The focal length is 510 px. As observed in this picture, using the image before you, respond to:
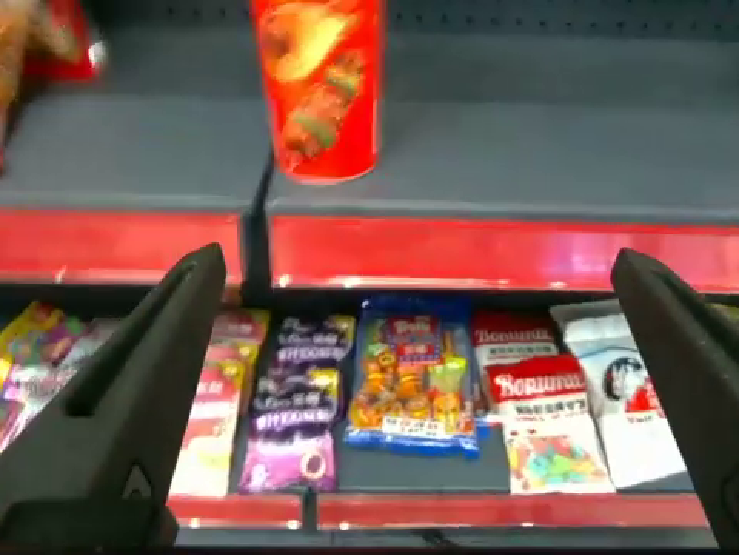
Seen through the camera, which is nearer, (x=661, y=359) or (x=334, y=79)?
(x=661, y=359)

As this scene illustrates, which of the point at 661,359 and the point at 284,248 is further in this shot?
the point at 284,248

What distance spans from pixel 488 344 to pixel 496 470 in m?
0.177

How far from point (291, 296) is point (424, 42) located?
1.325ft

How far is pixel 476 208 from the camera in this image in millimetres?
289

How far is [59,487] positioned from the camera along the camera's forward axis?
2.58 inches

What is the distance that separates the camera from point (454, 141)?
347 mm

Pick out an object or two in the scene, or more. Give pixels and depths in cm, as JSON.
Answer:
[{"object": "red can", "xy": [319, 85], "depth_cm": 26.8}]

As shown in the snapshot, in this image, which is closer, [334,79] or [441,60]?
[334,79]

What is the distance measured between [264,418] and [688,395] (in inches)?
22.98

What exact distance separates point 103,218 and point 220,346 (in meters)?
0.410

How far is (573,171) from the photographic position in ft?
1.058

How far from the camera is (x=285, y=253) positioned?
29.0 centimetres

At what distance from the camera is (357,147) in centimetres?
29.8

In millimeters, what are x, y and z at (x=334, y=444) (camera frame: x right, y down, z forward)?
(-41, 201, 607)

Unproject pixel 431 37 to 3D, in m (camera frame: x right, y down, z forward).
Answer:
(0.060, -0.229, 0.488)

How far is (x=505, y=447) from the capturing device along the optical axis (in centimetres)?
61.0

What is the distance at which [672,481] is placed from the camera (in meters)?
0.596
